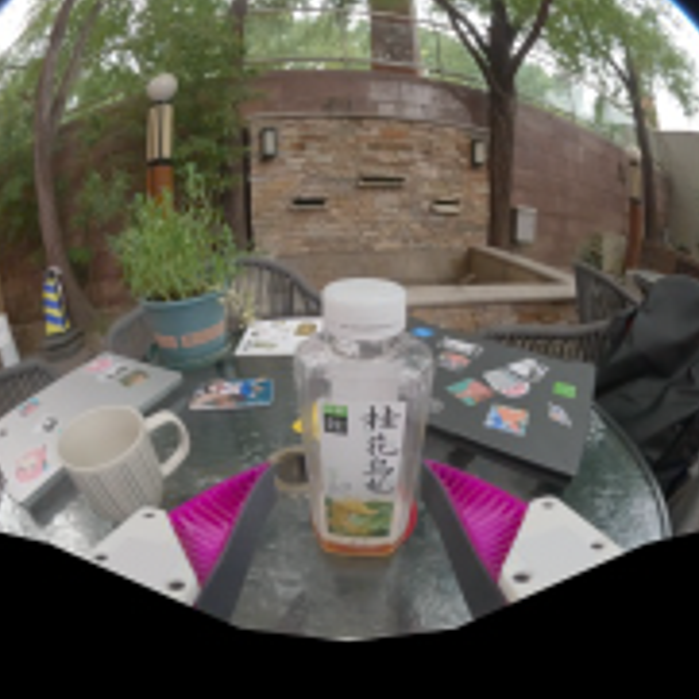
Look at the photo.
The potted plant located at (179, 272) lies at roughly 43.1 centimeters from the camera.
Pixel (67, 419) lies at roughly 31.0 centimeters from the camera.
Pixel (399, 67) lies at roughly 261.8 centimeters from the camera.
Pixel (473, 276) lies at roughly 349.1 centimeters from the camera.
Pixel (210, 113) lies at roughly 205.1 centimeters from the camera.
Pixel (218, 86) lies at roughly 195.2 centimeters from the camera.
